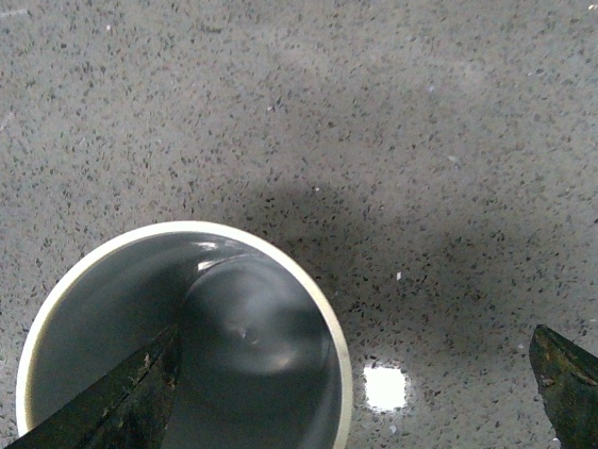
So how far away from us is pixel 354,0 in this picture in meters? Roughly is fine. Return JSON. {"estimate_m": 0.21}
is the cup at 248,333 closer than 0.39 m to the camera
Return JSON. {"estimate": true}
Which is the more distant of pixel 416,187 and pixel 140,229? Return JSON. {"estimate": "pixel 416,187"}
Distance from camera to pixel 561,299: does it exceed 0.1 m? Return JSON. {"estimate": true}
How far away does pixel 592,14 sit from the point where this was shot in meters? Roughly is fine. Return JSON. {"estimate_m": 0.20}
